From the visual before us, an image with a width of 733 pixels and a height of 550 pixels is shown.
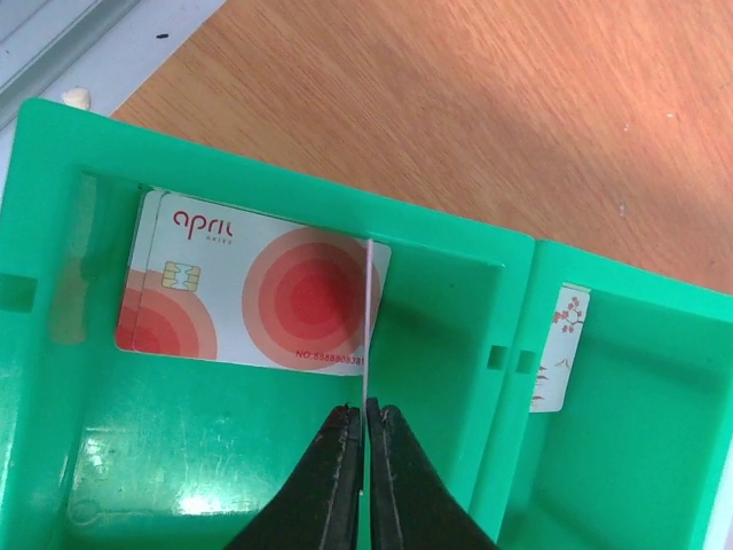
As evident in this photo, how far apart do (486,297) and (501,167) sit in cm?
10.8

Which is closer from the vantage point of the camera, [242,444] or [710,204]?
[242,444]

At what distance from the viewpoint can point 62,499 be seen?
0.150 m

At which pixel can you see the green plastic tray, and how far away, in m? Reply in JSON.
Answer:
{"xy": [40, 183], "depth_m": 0.079}

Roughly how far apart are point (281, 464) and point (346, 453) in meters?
0.128

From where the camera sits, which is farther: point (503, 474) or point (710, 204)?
point (710, 204)

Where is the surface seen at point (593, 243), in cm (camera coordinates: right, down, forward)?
(12.4, -1.5, 24.0)

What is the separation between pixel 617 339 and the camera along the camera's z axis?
0.216 m

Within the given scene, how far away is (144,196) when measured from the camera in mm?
144

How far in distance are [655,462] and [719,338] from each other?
5.9 centimetres

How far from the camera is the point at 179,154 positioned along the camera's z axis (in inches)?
3.43

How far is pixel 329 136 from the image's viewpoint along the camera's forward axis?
0.583 feet

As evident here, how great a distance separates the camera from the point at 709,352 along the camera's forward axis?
17.9cm

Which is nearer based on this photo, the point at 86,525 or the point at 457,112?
the point at 86,525

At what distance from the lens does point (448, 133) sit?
197 millimetres

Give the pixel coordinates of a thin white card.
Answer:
(368,321)

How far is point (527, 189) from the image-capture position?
218mm

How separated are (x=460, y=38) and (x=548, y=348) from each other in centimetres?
15.1

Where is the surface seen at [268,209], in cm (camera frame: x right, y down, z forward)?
(-2.0, -1.3, 9.5)

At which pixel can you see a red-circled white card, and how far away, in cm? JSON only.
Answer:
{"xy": [258, 298], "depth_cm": 16.1}
